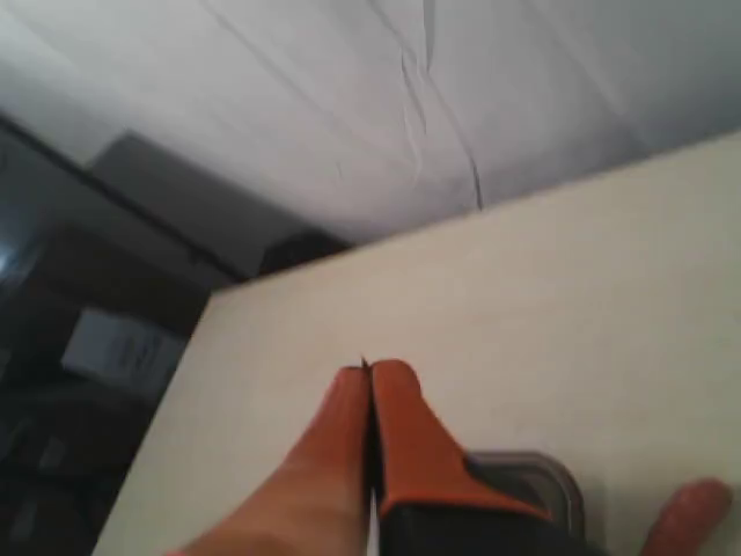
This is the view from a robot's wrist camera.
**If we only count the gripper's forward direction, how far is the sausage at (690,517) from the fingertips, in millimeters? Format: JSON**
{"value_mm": 185}

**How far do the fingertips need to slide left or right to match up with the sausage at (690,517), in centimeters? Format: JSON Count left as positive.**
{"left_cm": -20.7}

